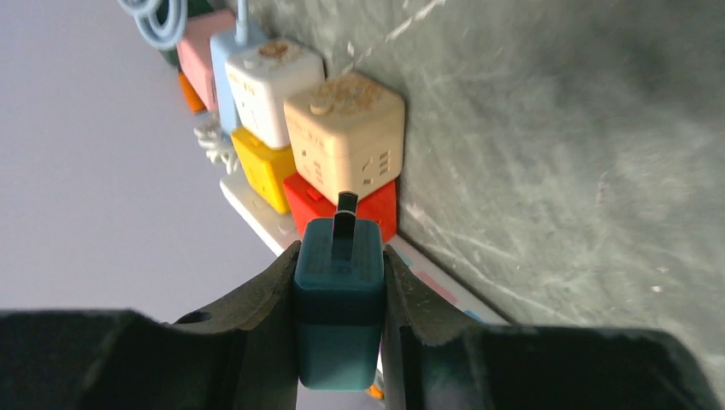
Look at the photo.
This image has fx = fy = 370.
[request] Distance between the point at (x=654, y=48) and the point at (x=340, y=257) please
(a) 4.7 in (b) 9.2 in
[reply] a
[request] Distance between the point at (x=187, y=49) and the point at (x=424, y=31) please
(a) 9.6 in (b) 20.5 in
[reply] a
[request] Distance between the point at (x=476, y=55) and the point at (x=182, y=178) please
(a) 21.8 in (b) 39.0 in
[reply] a
